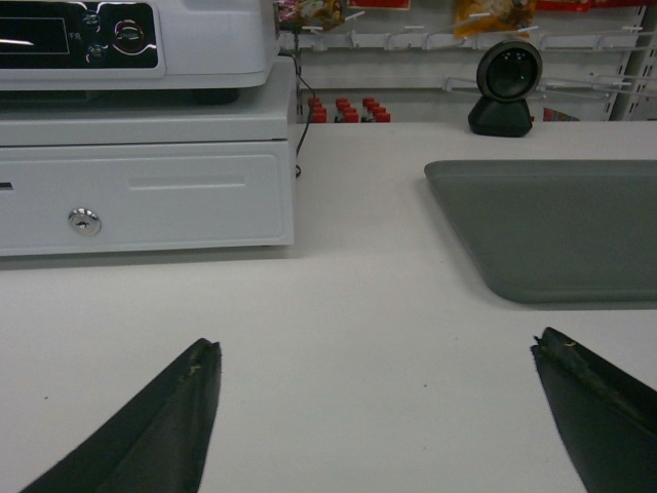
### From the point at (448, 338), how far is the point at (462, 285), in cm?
6.2

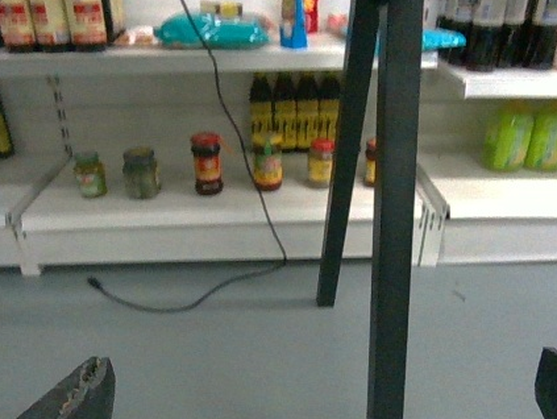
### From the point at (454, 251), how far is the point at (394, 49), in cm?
89.0

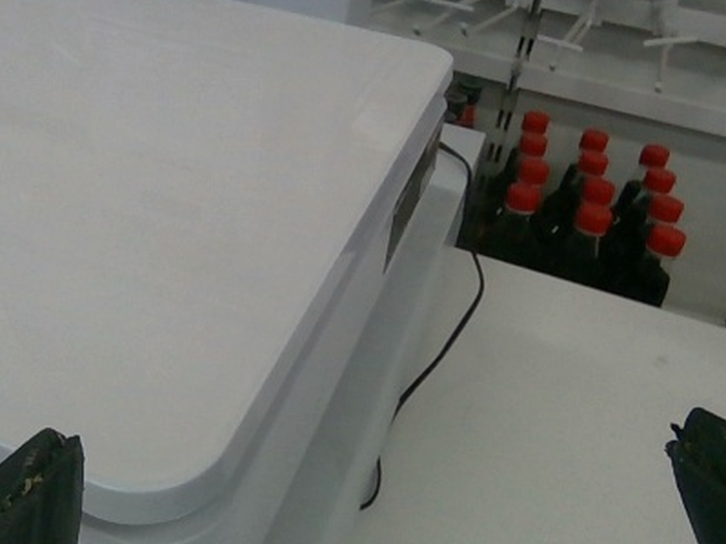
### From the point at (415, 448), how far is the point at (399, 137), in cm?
18.9

